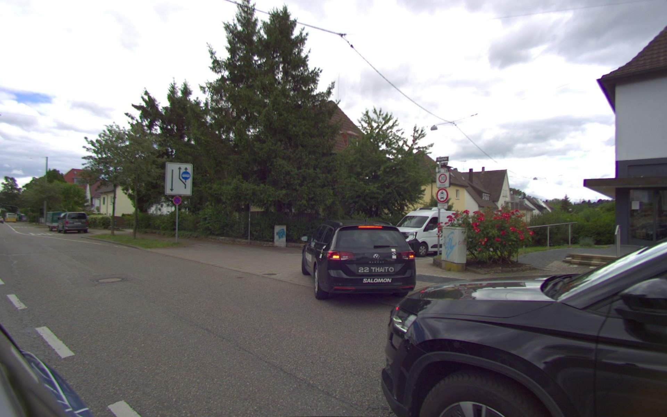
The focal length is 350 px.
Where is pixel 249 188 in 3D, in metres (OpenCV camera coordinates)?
(-3.78, -0.89, 16.67)

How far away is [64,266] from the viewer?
31.7 ft

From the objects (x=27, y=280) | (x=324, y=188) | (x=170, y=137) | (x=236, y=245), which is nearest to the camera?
(x=27, y=280)

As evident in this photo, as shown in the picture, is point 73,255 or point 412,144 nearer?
point 73,255

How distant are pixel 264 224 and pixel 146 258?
7.14 m

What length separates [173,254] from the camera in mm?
13459

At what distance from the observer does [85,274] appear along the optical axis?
8.44 m

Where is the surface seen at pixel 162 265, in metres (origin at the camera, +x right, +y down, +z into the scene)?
(-5.07, 1.71, 10.55)

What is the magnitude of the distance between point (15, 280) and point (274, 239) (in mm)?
11631

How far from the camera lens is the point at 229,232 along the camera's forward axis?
19.3 metres

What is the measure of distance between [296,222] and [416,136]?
1209 centimetres

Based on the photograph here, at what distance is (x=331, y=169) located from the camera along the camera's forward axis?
1971 centimetres

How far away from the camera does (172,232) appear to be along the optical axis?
79.5 feet

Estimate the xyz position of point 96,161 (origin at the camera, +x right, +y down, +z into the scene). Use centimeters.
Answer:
(-1545, -295, 2304)

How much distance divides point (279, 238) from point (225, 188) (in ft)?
12.3

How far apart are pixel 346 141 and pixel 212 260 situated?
18.4 meters

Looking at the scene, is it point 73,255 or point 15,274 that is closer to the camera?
point 15,274

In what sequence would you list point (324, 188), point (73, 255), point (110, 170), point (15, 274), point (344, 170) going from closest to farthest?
point (15, 274), point (73, 255), point (324, 188), point (344, 170), point (110, 170)

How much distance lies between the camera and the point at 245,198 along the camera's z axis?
737 inches

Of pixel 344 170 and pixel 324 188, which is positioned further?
pixel 344 170

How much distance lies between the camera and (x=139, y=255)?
1312 centimetres

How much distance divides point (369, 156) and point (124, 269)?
20733mm

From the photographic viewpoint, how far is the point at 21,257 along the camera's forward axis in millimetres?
11364
